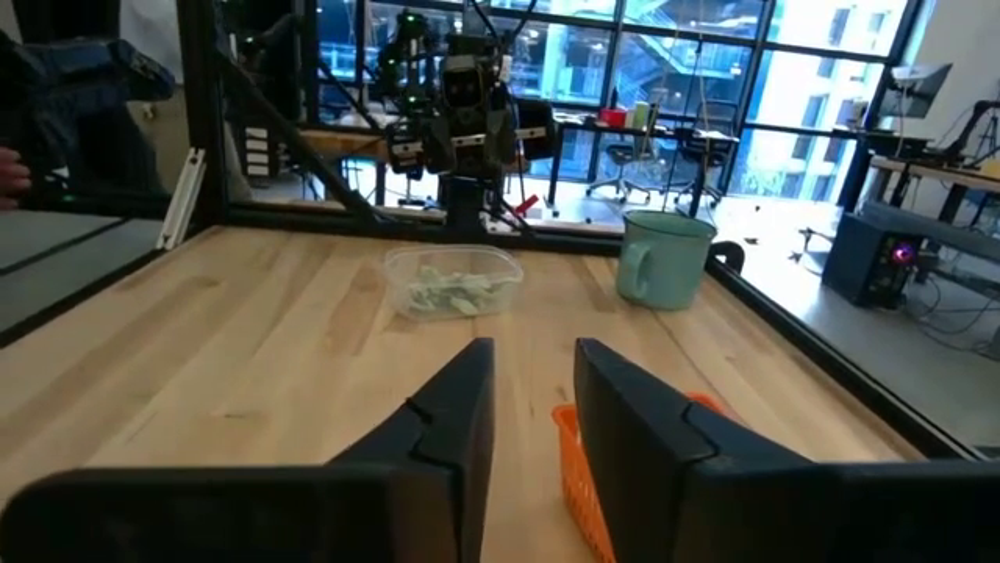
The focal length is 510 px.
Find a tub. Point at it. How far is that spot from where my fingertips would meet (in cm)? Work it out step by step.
Where the fingertips would meet: at (545, 366), depth ~ 10.9 cm
Tub: at (453, 288), depth ~ 52.2 cm
Ahead = object depth - fingertip depth = 52.2 - 10.9 = 41.3 cm
Right of the fingertips ~ -5.4 cm
Down from the fingertips ~ -0.9 cm
Distance = sqrt(ahead**2 + right**2 + down**2) = sqrt(41.3**2 + (-5.4)**2 + (-0.9)**2) = 41.7 cm
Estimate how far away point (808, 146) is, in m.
4.37
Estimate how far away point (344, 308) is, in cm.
52.3
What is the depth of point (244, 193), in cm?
77.1
